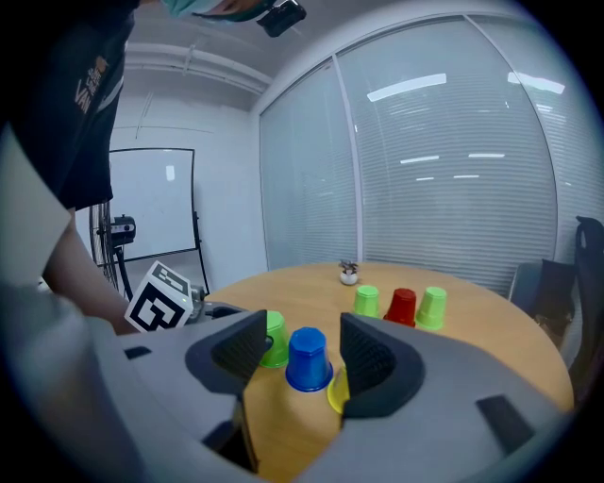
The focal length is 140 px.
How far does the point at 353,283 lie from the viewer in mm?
479

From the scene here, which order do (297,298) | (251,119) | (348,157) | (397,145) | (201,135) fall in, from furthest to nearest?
1. (251,119)
2. (201,135)
3. (348,157)
4. (397,145)
5. (297,298)

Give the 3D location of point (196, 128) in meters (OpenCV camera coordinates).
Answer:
(-1.205, -1.266, 1.125)

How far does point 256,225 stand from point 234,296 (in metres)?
1.21

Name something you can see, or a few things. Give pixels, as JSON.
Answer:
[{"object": "blue cup", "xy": [308, 358]}]

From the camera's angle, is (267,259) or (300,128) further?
(267,259)

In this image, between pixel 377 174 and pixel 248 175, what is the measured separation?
140.6 centimetres

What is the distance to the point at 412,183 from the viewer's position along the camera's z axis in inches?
22.74

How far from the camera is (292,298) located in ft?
1.40

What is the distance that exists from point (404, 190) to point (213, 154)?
179.6 centimetres

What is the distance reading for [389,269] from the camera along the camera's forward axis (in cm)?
61.3

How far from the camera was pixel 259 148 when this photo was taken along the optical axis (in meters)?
1.43

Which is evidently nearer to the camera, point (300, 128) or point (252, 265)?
point (300, 128)

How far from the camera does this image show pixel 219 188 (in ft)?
4.42

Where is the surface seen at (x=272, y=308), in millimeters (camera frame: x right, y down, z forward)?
(-87, 190, 369)

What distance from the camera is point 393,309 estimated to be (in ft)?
0.84

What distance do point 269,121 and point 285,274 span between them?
1621 mm

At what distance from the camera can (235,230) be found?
146.7cm
